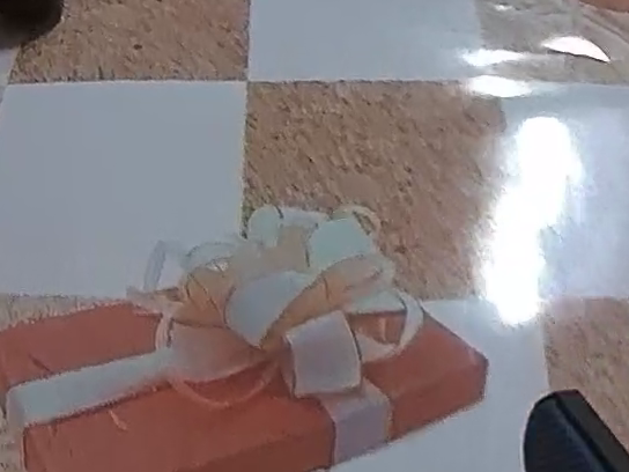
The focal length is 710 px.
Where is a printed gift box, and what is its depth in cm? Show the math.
Position in the image: (282, 360)
Edge pixels: (23, 444), (406, 294)
Apparent size = sqrt((406 - 23)**2 + (444 - 294)**2) = 411 px
True size ~ 8.6 cm
Distance from the camera = focal length * true size / apparent size = 710 * 8.6 / 411 = 14.9 cm
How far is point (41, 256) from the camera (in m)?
0.16
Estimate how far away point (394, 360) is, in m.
0.14
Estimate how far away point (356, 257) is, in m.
0.15
